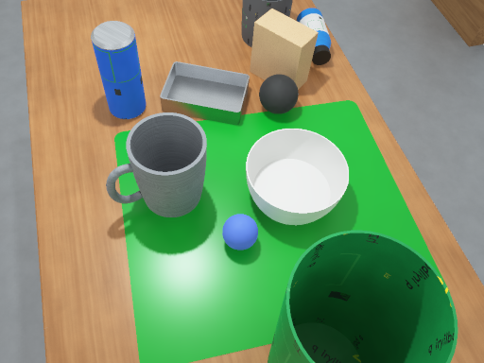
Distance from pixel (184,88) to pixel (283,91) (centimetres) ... 15.6 cm
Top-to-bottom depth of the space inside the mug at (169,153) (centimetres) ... 10.3 cm
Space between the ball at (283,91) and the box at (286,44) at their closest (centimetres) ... 0.7 cm
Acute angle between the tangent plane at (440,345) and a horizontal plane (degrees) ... 88°
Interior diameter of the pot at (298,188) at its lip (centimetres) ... 12.5 cm
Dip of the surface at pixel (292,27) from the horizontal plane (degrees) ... 0°
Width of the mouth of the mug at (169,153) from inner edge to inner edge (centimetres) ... 8.0 cm
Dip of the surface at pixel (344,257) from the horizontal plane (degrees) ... 88°
